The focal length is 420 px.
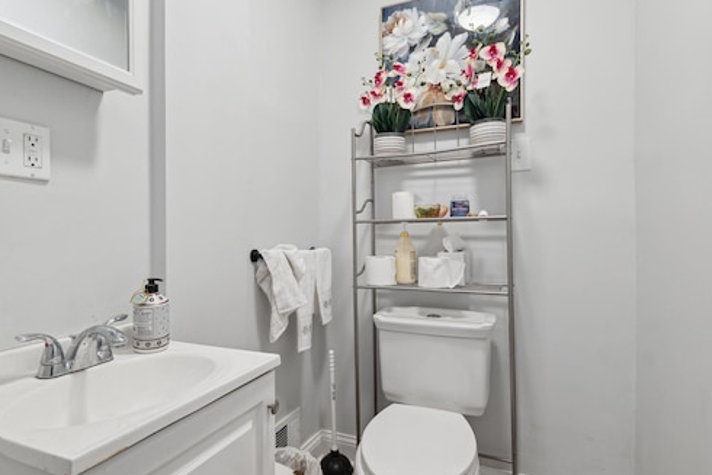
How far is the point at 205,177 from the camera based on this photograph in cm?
131

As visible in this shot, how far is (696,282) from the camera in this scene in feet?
3.46

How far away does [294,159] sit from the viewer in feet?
6.04

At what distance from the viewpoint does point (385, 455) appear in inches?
51.6

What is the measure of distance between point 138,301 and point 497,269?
1320 mm

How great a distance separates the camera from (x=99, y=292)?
1.04 meters

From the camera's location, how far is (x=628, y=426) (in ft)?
5.24

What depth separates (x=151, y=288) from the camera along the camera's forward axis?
1.06 meters

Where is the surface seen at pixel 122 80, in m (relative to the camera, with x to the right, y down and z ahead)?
(-0.58, -0.39, 1.00)

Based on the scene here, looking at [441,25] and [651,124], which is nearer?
[651,124]

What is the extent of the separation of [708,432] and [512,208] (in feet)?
2.90

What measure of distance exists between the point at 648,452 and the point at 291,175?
1.63 m

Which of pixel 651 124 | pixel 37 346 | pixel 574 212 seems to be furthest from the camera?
pixel 574 212

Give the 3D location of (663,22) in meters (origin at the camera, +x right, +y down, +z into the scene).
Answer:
(0.91, -0.64, 1.26)

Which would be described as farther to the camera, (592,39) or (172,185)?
(592,39)

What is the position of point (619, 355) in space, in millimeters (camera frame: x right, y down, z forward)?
(966, 430, 1595)

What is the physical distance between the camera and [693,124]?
41.7 inches

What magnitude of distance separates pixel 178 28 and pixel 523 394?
181 cm

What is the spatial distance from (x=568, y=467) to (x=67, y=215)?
191 centimetres

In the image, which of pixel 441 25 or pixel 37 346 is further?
pixel 441 25

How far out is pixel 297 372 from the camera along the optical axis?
1833mm

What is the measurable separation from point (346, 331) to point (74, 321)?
123 centimetres

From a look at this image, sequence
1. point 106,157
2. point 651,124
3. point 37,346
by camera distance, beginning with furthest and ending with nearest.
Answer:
point 651,124, point 106,157, point 37,346
